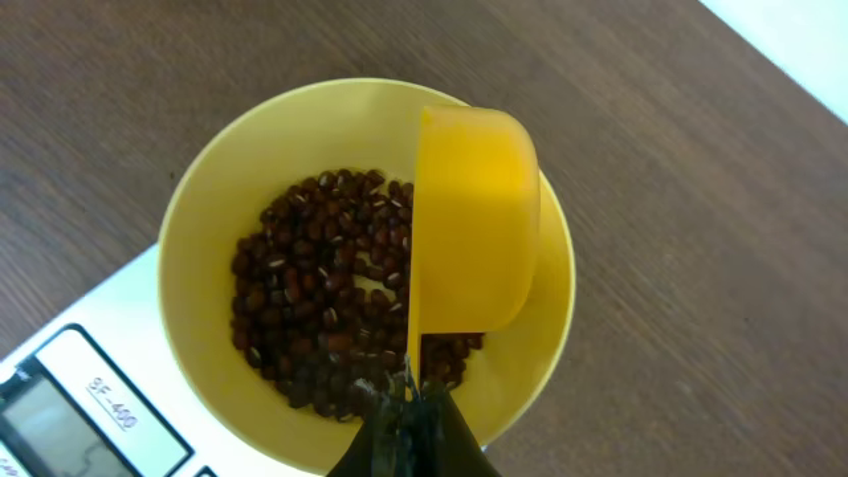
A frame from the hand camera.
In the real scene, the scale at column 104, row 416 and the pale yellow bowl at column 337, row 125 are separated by five inches, point to point.
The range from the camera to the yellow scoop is four inches.
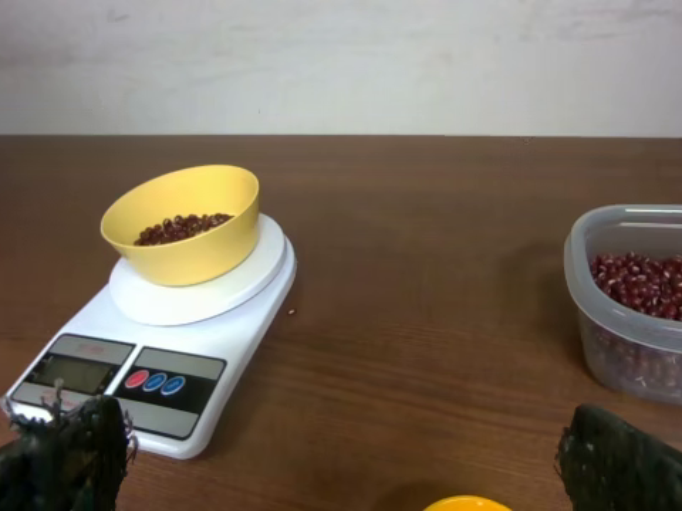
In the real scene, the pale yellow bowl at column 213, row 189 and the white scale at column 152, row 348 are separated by six inches, point to point.
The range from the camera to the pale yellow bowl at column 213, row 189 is sixteen inches.
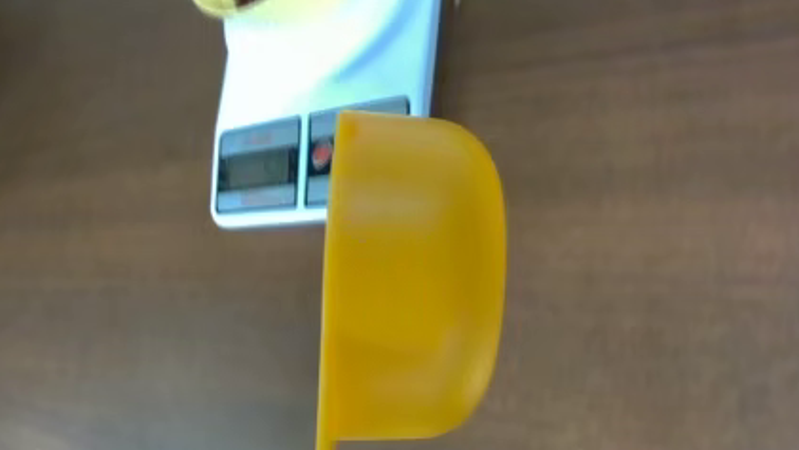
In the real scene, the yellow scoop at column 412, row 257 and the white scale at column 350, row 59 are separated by eleven inches, point to point.
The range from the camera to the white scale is fourteen inches.
